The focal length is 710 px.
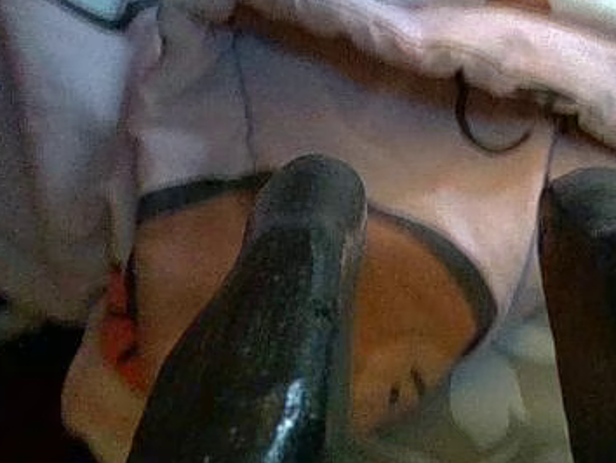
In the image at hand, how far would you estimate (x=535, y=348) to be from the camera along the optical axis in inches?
11.22

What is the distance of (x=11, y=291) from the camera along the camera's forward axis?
1.119ft

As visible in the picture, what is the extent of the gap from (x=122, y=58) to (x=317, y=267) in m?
0.27

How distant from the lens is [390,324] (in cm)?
25.4

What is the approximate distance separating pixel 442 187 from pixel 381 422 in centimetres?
9.2

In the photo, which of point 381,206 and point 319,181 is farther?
point 381,206

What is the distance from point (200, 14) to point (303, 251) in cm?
22.4

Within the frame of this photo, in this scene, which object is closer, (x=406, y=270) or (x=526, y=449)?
(x=406, y=270)

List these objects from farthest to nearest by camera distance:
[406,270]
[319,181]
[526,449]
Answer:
[526,449] > [406,270] > [319,181]

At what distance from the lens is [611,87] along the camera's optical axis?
260 millimetres

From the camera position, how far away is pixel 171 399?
2.51 inches

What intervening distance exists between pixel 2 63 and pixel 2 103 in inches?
0.70

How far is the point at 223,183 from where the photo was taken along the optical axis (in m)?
0.27

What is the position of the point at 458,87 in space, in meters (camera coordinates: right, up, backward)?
(0.061, 0.059, -0.281)

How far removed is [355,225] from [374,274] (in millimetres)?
168

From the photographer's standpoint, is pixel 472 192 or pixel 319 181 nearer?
pixel 319 181

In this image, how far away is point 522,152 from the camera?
26.7cm

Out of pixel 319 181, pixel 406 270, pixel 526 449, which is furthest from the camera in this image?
pixel 526 449

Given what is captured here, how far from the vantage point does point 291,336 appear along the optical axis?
0.207 feet

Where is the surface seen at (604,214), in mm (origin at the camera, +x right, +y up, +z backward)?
(35, 2, -80)

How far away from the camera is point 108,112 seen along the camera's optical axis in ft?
0.96

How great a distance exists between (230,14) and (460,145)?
0.10 metres

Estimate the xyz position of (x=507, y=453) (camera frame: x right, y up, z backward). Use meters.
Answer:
(0.084, -0.094, -0.303)
